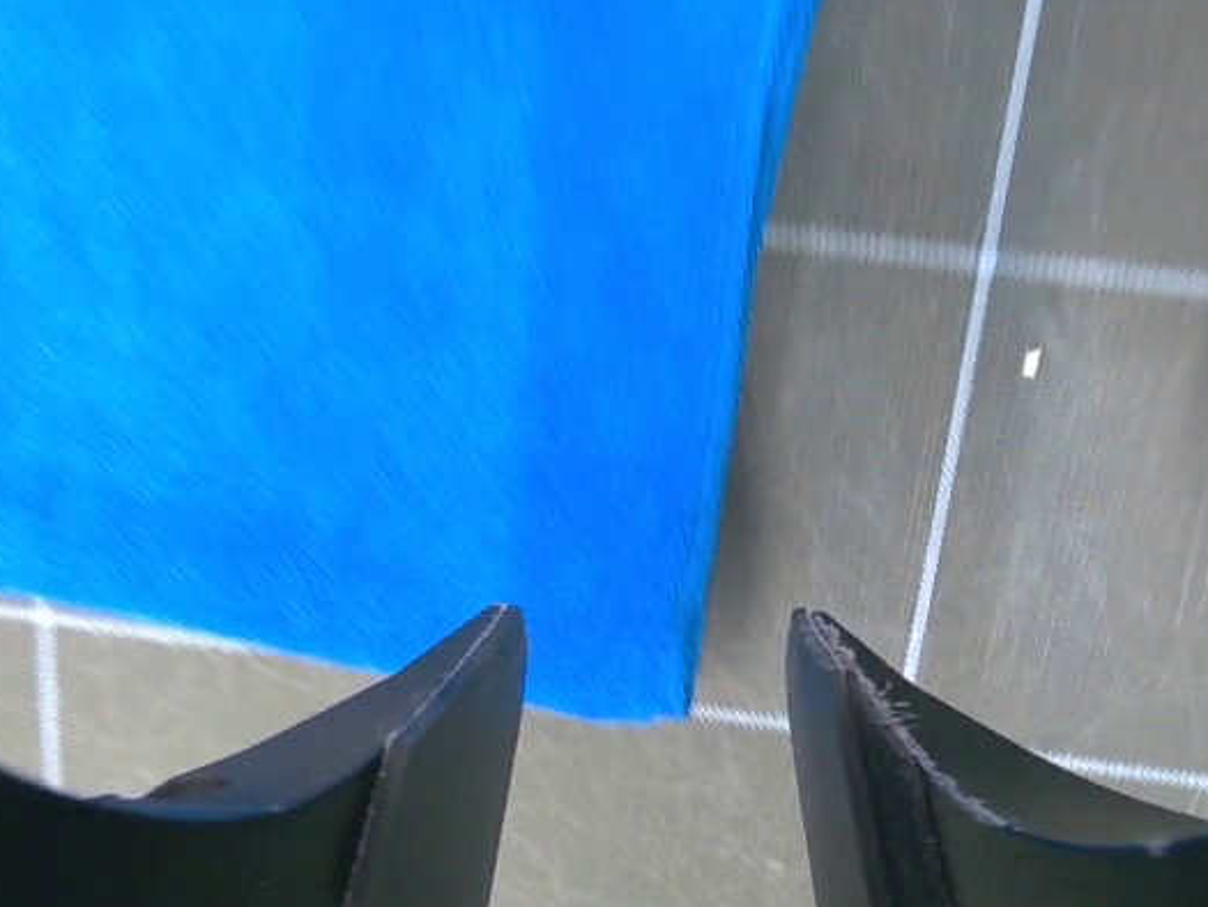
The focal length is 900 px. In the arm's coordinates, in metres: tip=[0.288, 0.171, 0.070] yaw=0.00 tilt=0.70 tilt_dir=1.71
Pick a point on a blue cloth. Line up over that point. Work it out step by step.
Blue cloth: pixel (339, 286)
Where the gripper would land: (678, 572)
Offset right in the image ≈ -0.071 m
Offset up in the image ≈ 0.059 m
Image right, in the arm's axes = (cos(yaw), sin(yaw)) = (cos(0.00), sin(0.00)) = (1.000, 0.000)
Image up, in the arm's axes = (-sin(yaw), cos(yaw)) = (0.000, 1.000)
Move = offset right × image right + offset up × image up = -0.071 × (1.000, 0.000) + 0.059 × (0.000, 1.000) = (-0.071, 0.059) m
Target = tip + move = (0.288, 0.171) + (-0.071, 0.059) = (0.217, 0.230) m
Length of the move = √((-0.071)² + 0.059²) = 0.092 m
Lined up before moving (within 0.02 m)? 0.092 ≥ 0.02, so no
